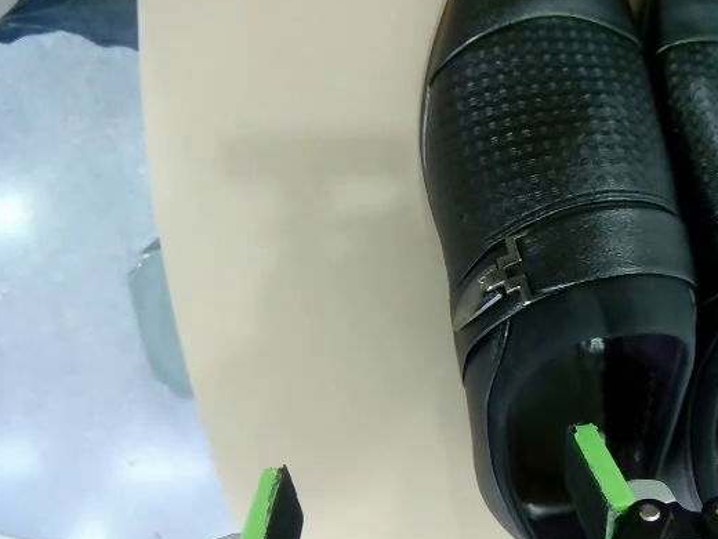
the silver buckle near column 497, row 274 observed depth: 15.0 centimetres
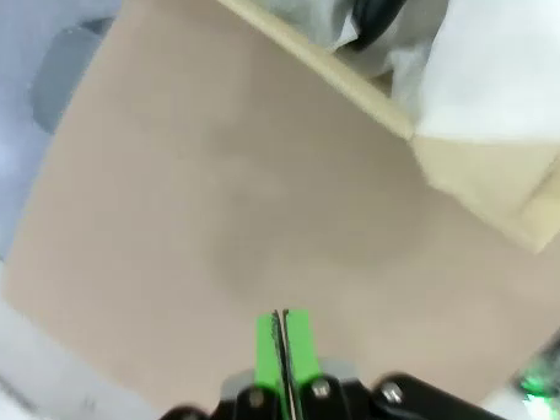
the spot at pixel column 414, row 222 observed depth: 41.3 centimetres
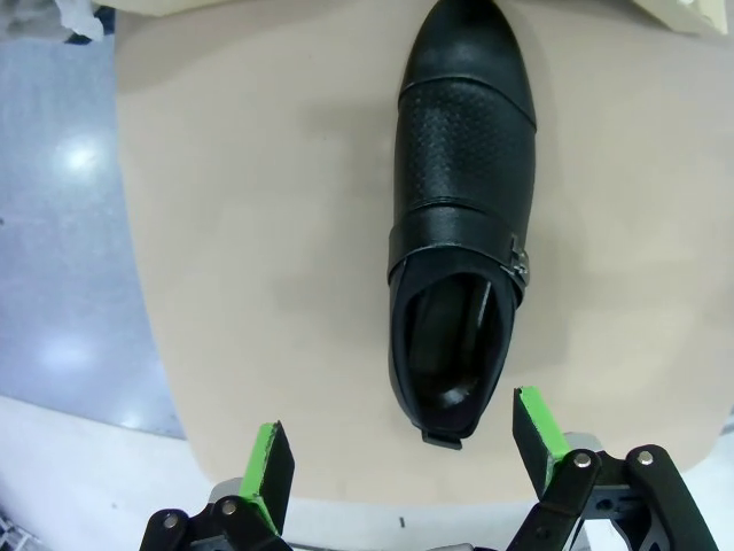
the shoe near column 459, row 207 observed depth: 20.1 centimetres
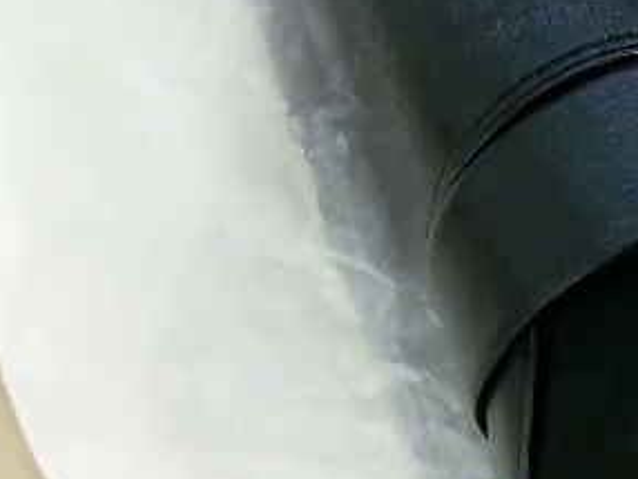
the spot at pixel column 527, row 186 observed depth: 9.6 centimetres
